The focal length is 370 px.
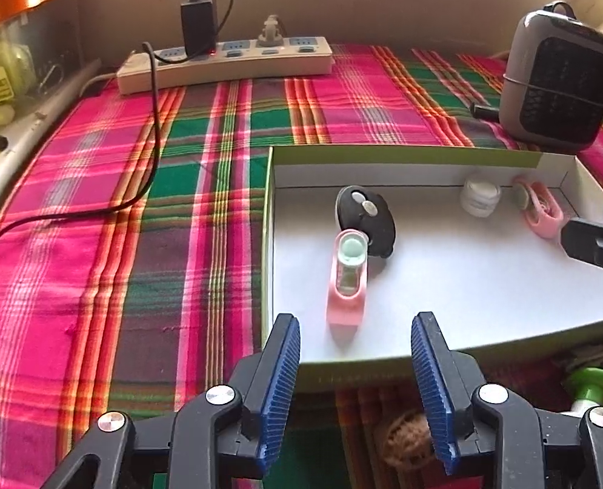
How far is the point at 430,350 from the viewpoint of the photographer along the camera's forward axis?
0.312 ft

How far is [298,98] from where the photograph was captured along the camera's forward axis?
1.166 ft

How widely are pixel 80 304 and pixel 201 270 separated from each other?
0.08m

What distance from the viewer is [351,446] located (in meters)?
0.14

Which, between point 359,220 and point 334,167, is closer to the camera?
point 359,220

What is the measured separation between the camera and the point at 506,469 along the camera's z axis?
5.1 cm

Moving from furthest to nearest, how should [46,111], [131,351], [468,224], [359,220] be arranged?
[46,111], [468,224], [359,220], [131,351]

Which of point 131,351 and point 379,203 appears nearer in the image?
point 131,351

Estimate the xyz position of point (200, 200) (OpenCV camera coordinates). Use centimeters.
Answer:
(-7.0, -3.0, 25.0)

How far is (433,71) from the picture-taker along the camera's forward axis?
42.4cm

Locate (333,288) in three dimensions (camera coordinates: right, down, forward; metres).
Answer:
(0.015, 0.021, 0.173)

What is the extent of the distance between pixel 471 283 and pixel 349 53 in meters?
0.38

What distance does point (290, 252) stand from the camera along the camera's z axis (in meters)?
0.22

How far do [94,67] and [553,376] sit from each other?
0.66 meters

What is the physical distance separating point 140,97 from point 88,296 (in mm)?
264

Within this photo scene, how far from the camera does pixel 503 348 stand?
0.457 ft

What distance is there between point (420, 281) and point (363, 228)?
1.73 inches

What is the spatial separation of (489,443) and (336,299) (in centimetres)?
11.1

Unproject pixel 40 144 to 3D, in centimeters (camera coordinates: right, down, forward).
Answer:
(-31.1, -11.0, 34.8)

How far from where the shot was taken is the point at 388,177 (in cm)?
25.0

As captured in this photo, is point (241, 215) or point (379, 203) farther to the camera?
point (241, 215)

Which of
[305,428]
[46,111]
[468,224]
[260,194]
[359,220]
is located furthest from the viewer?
[46,111]

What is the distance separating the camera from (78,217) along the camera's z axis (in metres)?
0.24
